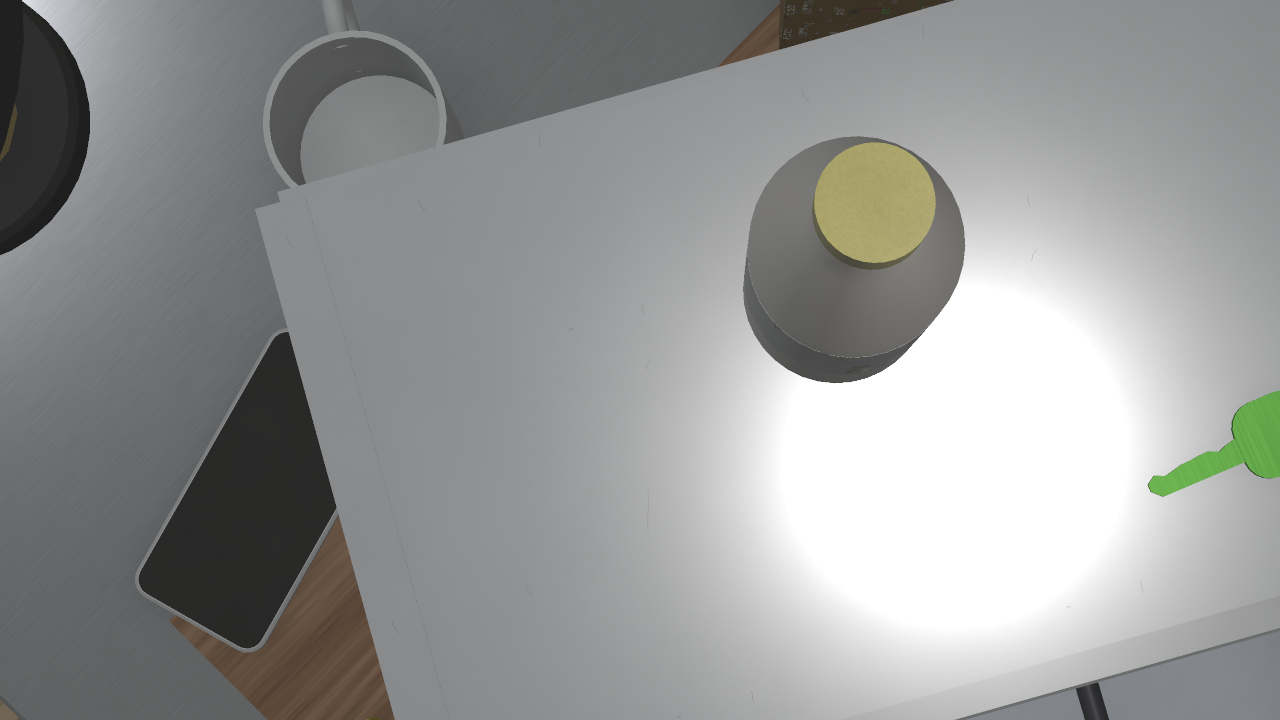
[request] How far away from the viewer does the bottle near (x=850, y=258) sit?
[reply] I'd say 76 cm.
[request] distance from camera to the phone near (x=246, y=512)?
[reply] I'd estimate 146 cm.
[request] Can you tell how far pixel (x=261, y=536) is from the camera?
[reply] That's 145 cm.
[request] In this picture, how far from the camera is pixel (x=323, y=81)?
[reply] I'd say 144 cm.
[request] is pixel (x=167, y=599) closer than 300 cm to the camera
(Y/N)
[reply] Y.
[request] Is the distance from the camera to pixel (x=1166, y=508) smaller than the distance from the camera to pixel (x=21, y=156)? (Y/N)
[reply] Y.
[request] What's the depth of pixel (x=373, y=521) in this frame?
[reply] 99 cm.
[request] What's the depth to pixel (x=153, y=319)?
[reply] Maybe 147 cm.
